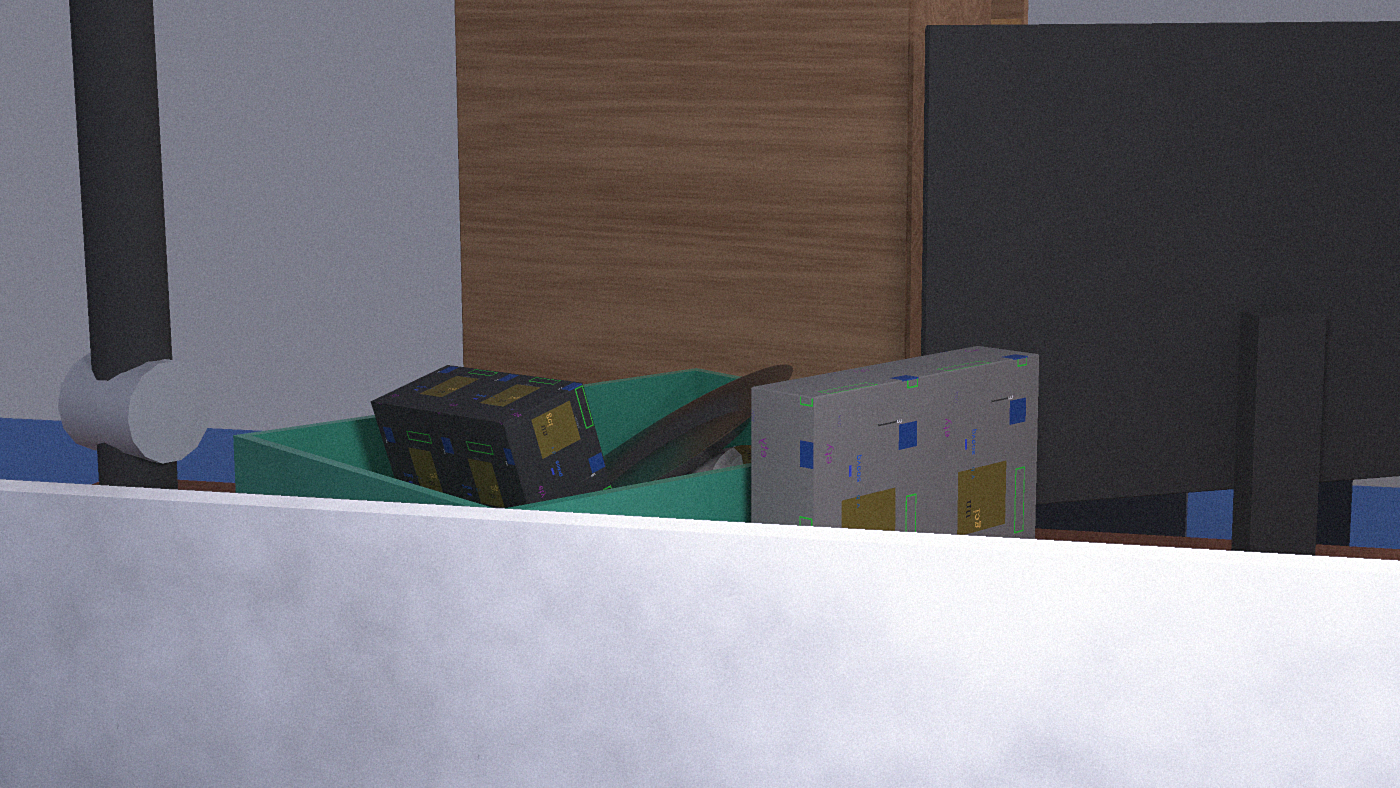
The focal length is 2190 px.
If I'm looking through this camera, how far away is the box at (x=492, y=436)? A rough figure will do.
1.3m
If I'm looking through this camera, how far away is the spot at (x=1131, y=31)? A rough figure will do.
1.5m
If I'm looking through this camera, how far away is the monitor at (x=1177, y=251)? A rough figure will do.
1.6m
